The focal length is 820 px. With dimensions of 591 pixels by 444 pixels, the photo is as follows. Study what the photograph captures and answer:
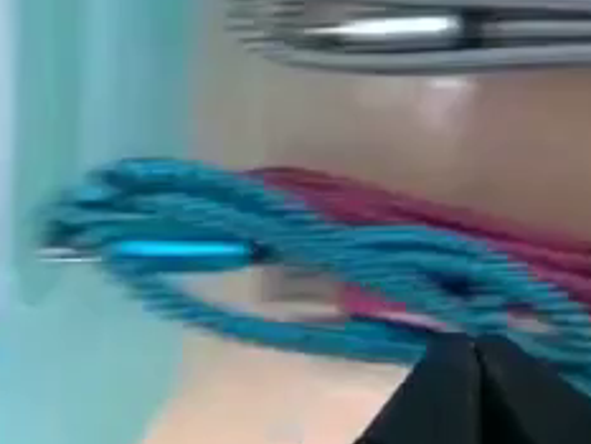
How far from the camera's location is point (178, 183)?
14.6 cm

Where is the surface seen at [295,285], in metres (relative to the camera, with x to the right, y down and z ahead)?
(0.001, 0.012, 0.153)

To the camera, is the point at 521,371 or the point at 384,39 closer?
the point at 521,371

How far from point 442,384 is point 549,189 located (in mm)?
70

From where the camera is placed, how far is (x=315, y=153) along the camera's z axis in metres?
0.156

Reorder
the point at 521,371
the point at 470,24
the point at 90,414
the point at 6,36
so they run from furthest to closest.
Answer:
the point at 90,414
the point at 6,36
the point at 470,24
the point at 521,371

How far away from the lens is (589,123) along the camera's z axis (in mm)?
140

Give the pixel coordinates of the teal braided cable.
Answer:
(333, 249)

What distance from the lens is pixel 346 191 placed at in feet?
0.483

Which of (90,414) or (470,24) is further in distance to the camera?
(90,414)

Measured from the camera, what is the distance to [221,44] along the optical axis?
156 mm

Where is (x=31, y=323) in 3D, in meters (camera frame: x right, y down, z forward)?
(-0.054, 0.021, 0.178)

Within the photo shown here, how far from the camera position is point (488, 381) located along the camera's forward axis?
88 mm

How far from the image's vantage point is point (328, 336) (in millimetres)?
145

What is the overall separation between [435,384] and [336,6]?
0.073 meters

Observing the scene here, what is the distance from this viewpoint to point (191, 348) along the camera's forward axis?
17.4 centimetres

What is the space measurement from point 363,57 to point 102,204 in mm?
53

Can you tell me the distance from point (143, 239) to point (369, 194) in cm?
4.0
